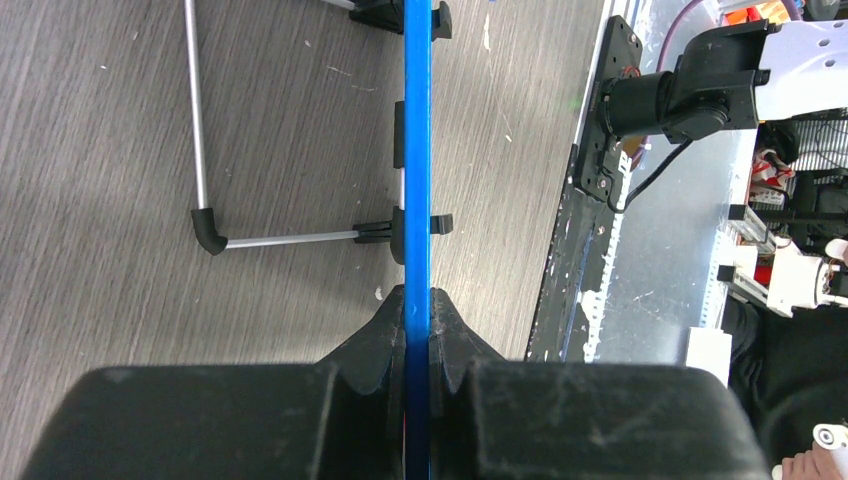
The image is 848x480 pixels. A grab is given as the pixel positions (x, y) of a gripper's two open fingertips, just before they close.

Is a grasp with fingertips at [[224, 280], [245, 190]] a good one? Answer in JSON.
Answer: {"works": false, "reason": "slips"}

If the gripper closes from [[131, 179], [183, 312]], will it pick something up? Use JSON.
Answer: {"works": false, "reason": "misses"}

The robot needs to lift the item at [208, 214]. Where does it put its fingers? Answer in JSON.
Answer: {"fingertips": [[179, 196], [231, 262]]}

